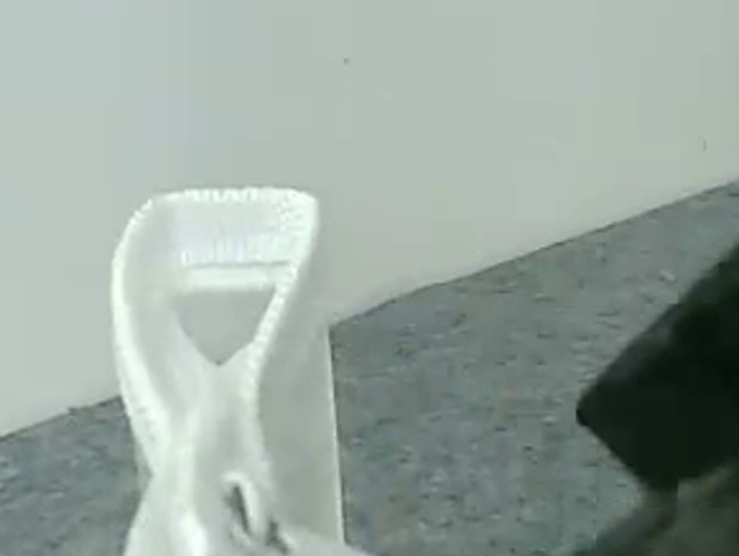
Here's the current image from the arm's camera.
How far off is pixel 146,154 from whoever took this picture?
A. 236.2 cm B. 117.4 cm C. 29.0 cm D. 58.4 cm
D
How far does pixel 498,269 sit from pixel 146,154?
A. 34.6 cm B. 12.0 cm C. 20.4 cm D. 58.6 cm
C
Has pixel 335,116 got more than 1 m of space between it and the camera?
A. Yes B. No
B
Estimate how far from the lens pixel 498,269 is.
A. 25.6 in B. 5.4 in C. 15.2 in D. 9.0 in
A
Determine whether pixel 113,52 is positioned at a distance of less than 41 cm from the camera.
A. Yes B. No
B
